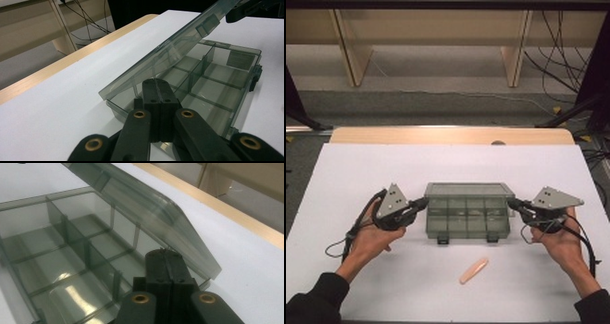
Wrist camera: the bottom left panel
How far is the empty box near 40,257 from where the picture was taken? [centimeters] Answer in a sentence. The empty box near 40,257 lies at roughly 21.3 centimeters from the camera.
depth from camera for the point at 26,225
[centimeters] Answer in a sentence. The point at 26,225 appears at a camera distance of 23.6 centimeters.
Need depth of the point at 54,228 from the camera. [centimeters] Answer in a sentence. In camera coordinates, the point at 54,228 has a depth of 25.2 centimeters.
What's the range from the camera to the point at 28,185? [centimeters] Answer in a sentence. By my estimate, the point at 28,185 is 32.8 centimeters from the camera.
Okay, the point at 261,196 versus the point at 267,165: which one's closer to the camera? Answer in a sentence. From the camera's viewpoint, the closer of the point at 261,196 and the point at 267,165 is the point at 267,165.
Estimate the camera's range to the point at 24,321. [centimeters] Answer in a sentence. The camera sees the point at 24,321 at a depth of 16.0 centimeters.
